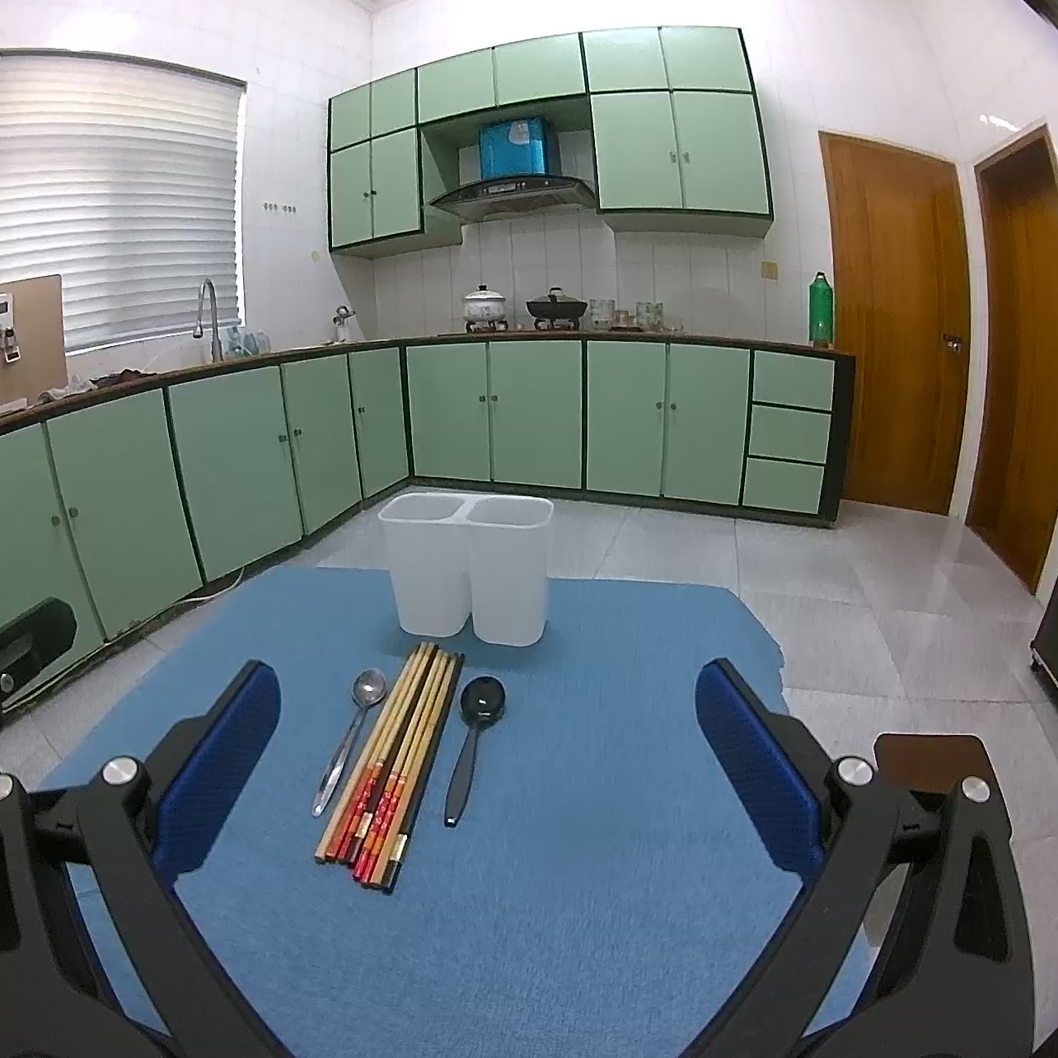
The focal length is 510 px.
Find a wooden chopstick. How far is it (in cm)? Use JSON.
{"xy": [347, 802], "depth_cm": 27.1}
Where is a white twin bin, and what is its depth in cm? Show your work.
Location: (461, 554)
Edges: (387, 562), (546, 573)
Size in pixels = sqrt((546 - 387)**2 + (573 - 562)**2) = 159 px
Real size ~ 14.0 cm
Depth = focal length * real size / size in pixels = 510 * 14.0 / 159 = 44.9 cm
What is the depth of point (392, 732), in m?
0.326
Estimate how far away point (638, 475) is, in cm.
215.7
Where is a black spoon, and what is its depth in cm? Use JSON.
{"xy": [484, 695], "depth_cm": 36.3}
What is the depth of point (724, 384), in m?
1.853
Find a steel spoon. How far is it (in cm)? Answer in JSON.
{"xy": [370, 687], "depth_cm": 38.4}
